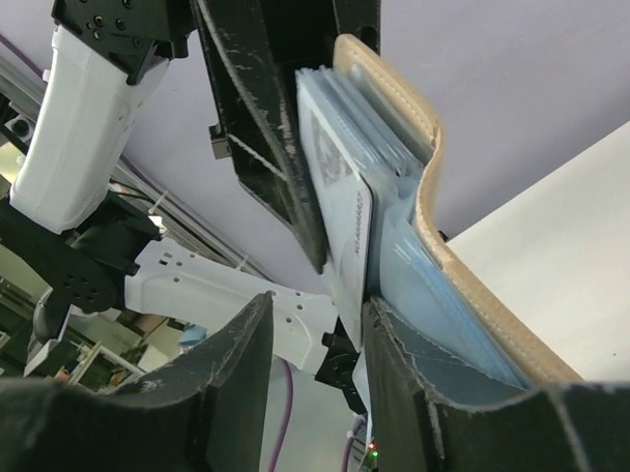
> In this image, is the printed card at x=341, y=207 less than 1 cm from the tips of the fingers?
no
